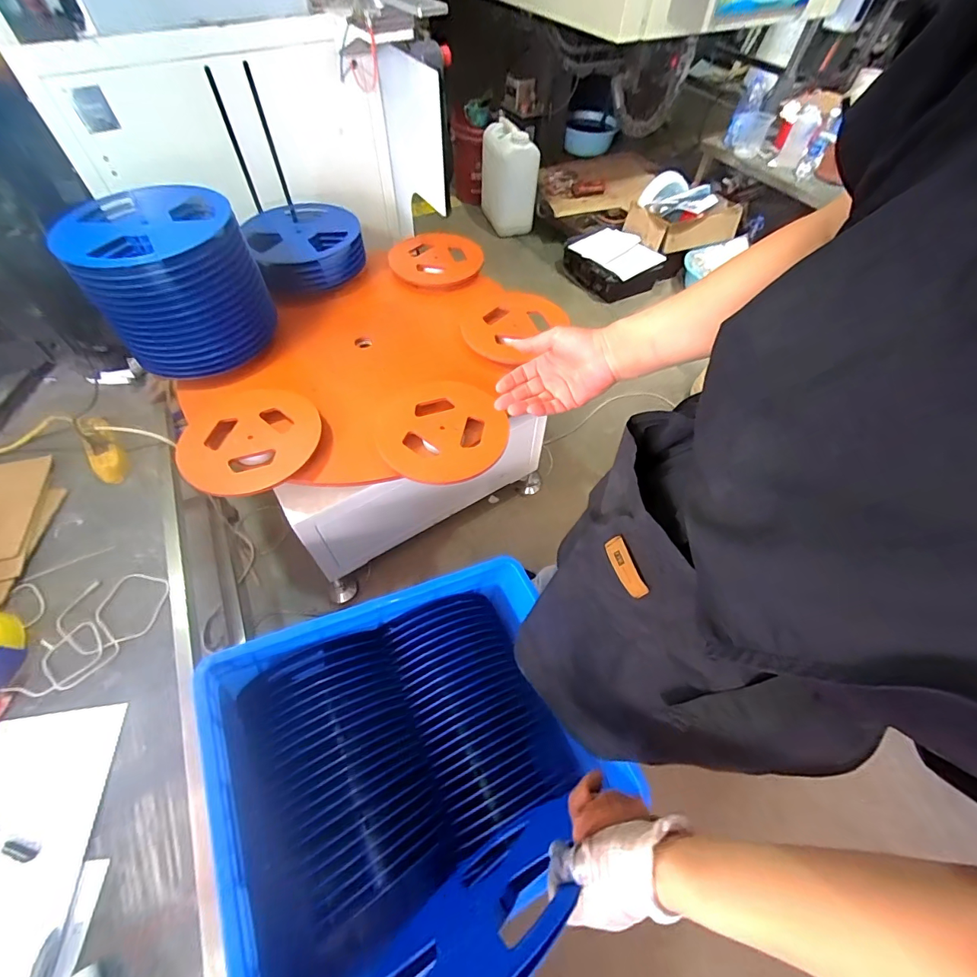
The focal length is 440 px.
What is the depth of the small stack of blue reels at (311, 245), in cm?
125.4
